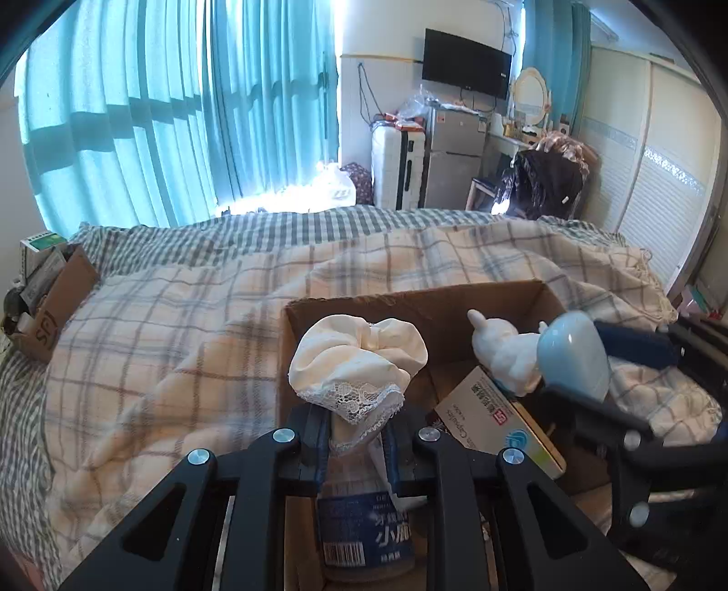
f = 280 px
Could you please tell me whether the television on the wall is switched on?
No, its screen is dark.
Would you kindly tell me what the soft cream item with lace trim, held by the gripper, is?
A scrunchie-like gathered fabric item
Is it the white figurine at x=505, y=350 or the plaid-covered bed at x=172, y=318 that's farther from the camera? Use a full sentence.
Checking the white figurine at x=505, y=350 against the plaid-covered bed at x=172, y=318, the farther from the camera turns out to be the plaid-covered bed.
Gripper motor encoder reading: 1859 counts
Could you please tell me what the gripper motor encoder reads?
The gripper motor encoder reads 1859 counts.
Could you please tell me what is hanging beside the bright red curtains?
The curtains are actually turquoise, with a television nearby.
